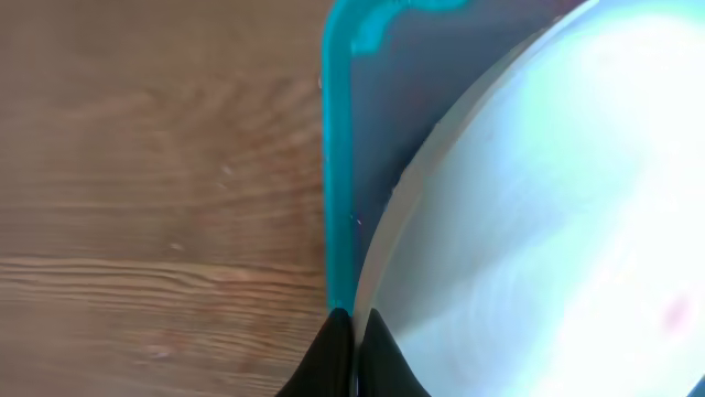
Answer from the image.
Q1. Depth reading at the point at (x=139, y=270)? Reply in plain English.
A1. Its depth is about 26.5 cm.

Q2. Which is closer: the point at (x=594, y=56), the point at (x=376, y=360)? Reply in plain English.
A2. That's the point at (x=376, y=360).

Q3. From the viewpoint of this shot, is the point at (x=214, y=228) under 50 cm away? Return a boolean.
A3. True

Q4. Is the point at (x=130, y=215) at less than 20 cm from the camera? Return a boolean.
A4. False

Q5. Distance, the point at (x=376, y=360) to the point at (x=594, y=56)? Reply in plain English.
A5. My estimate is 9.2 cm.

Q6. Would you say the point at (x=98, y=170) lies more than 20 cm from where the camera is? Return a boolean.
A6. True

